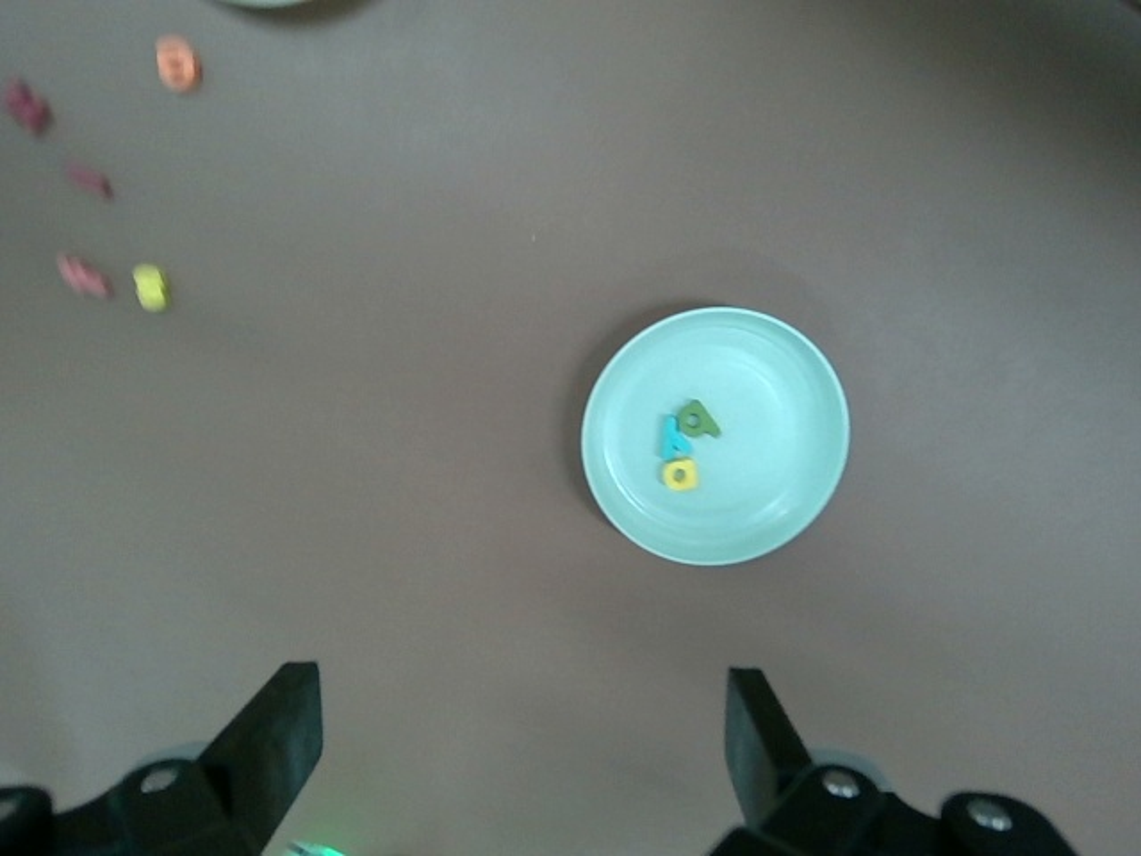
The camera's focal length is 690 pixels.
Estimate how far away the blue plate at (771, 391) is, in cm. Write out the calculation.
Physical size ≈ 19.8 cm
Opposite edges: (582, 436), (847, 436)
Apparent size = 847 - 582 = 265 px
Distance from the camera = focal length × physical size / apparent size = 690 × 19.8 / 265 = 51.6 cm
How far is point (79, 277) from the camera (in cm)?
50.1
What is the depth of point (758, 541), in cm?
53.9
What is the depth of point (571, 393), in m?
0.53
